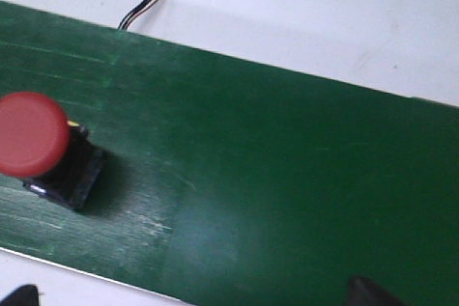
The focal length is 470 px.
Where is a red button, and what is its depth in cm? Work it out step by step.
Position in the image: (24, 135)
Endpoints: (24, 92), (24, 177)
Size in pixels = 177 - 92 = 85 px
Real size ≈ 3.6 cm
Depth = focal length · real size / size in pixels = 470 · 3.6 / 85 = 19.9 cm
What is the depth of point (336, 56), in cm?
35.5
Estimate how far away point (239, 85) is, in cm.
28.0
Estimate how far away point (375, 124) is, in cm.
27.3
